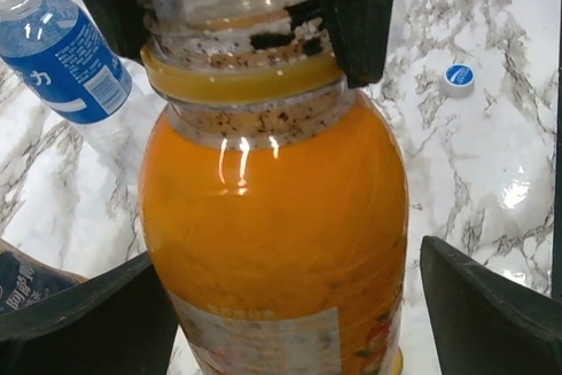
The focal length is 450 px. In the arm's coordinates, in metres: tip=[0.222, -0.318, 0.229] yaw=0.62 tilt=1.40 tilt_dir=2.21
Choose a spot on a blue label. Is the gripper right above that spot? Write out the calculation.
Blue label: at (79, 77)
Where the gripper would land: (303, 247)
Error right in the picture ~ -0.169 m
Error up in the picture ~ 0.162 m
Picture right, in the arm's axes = (cos(yaw), sin(yaw)) = (cos(0.62), sin(0.62)) = (0.814, 0.581)
Picture up, in the arm's axes = (-sin(yaw), cos(yaw)) = (-0.581, 0.814)
Move = error right * picture right + error up * picture up = -0.169 * (0.814, 0.581) + 0.162 * (-0.581, 0.814) = (-0.232, 0.034) m
Goal = tip + move = (0.222, -0.318) + (-0.232, 0.034) = (-0.010, -0.284) m
Distance to move = sqrt((-0.232)**2 + 0.034**2) = 0.234 m
Lined up (within 0.02 m)? 0.234 >= 0.02, so no
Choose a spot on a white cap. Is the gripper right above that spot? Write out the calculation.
White cap: at (459, 81)
Where the gripper would land: (303, 247)
Error right in the picture ~ 0.111 m
Error up in the picture ~ 0.238 m
Picture right, in the arm's axes = (cos(yaw), sin(yaw)) = (cos(0.62), sin(0.62)) = (0.814, 0.581)
Picture up, in the arm's axes = (-sin(yaw), cos(yaw)) = (-0.581, 0.814)
Move = error right * picture right + error up * picture up = 0.111 * (0.814, 0.581) + 0.238 * (-0.581, 0.814) = (-0.048, 0.258) m
Goal = tip + move = (0.222, -0.318) + (-0.048, 0.258) = (0.174, -0.060) m
Distance to move = sqrt((-0.048)**2 + 0.258**2) = 0.262 m
Lined up (within 0.02 m)? 0.262 >= 0.02, so no
